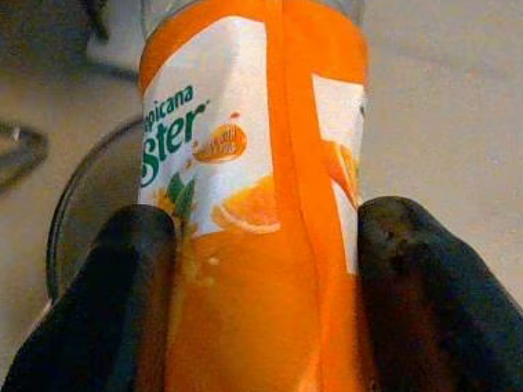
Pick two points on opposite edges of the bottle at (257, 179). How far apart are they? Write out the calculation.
True size ≈ 4.2 cm
Edges: (140, 190), (357, 170)
Size in the image = √((357 - 140)² + (190 - 170)²) = 218 px
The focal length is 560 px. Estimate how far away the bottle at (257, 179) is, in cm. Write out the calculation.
Depth = focal length × true size / size in the image = 560 × 4.2 / 218 = 10.8 cm
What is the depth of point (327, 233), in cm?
8.7
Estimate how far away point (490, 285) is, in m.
0.07
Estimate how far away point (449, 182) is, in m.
0.70
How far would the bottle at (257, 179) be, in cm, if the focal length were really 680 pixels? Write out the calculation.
Depth = focal length × true size / size in the image = 680 × 4.2 / 218 = 13.1 cm
